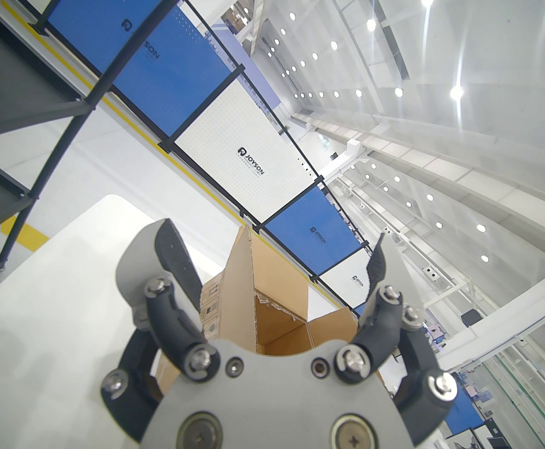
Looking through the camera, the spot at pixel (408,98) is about 5.25 m away.
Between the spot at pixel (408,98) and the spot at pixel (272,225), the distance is 5.48 m.
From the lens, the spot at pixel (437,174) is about 5.17 m away.
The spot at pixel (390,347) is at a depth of 0.07 m.
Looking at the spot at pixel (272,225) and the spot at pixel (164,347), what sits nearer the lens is the spot at pixel (164,347).
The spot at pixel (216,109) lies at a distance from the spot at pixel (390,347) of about 2.39 m.
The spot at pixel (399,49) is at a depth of 4.55 m.
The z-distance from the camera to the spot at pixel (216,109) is 2.02 m.
